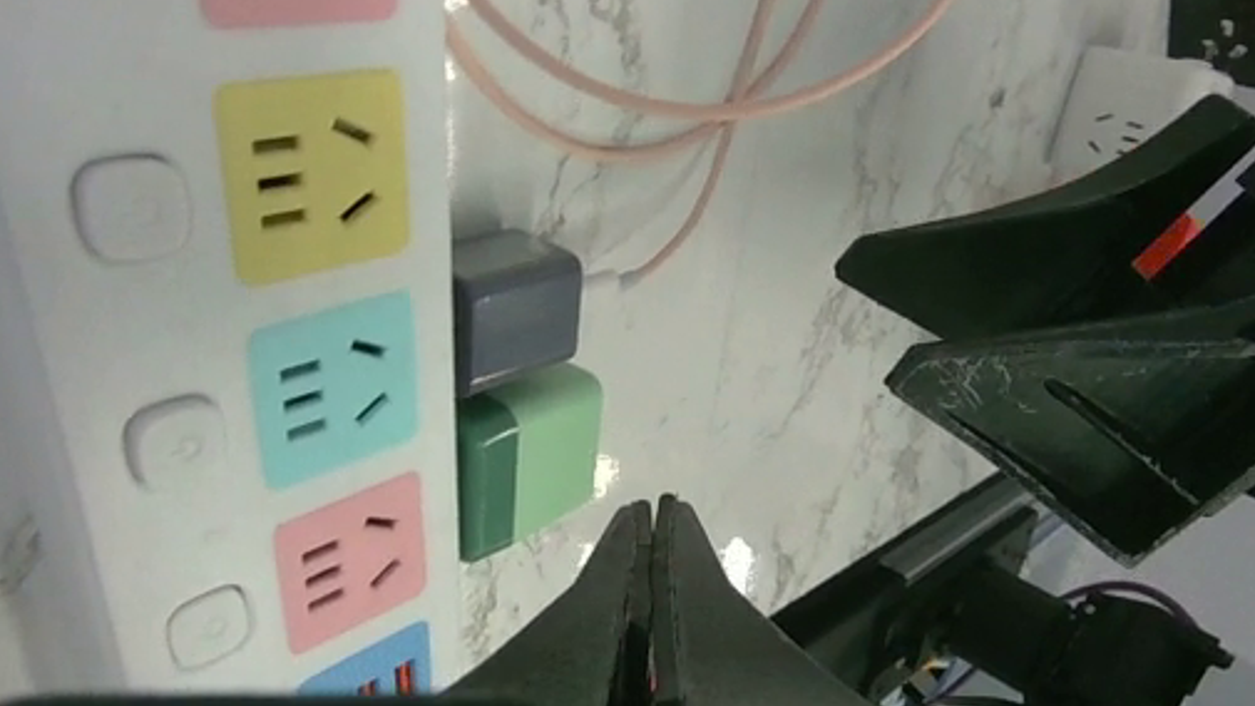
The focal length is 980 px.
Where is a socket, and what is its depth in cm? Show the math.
Position in the image: (331, 371)
Opposite edges: (257, 411), (416, 369)
Size in the image = sqrt((416 - 257)^2 + (411 - 369)^2) = 164 px
True size: about 3.3 cm
Depth = focal length * true size / size in the image = 980 * 3.3 / 164 = 19.7 cm
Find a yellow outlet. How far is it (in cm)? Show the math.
Position in the image: (314, 147)
Opposite edges: (306, 77), (323, 270)
Size in the image = sqrt((323 - 306)^2 + (270 - 77)^2) = 194 px
True size: about 3.3 cm
Depth = focal length * true size / size in the image = 980 * 3.3 / 194 = 16.7 cm
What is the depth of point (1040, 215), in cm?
27.3
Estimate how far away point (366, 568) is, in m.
0.21
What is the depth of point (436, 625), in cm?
23.4
